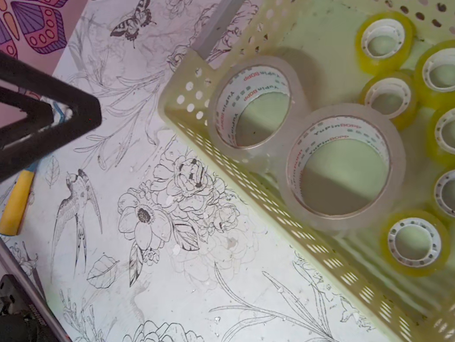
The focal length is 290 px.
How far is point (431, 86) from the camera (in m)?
0.244
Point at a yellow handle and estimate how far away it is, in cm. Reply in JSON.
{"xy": [15, 208], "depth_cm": 46.6}
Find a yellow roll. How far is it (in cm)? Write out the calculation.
Position in the image: (392, 25)
Edges: (380, 13), (391, 71)
Apparent span = sqrt((391 - 380)^2 + (71 - 13)^2) = 59 px
Actual span ≈ 5.1 cm
Depth = focal length * actual span / apparent span = 290 * 5.1 / 59 = 25.1 cm
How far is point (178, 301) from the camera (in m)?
0.330
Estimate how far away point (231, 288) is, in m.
0.306
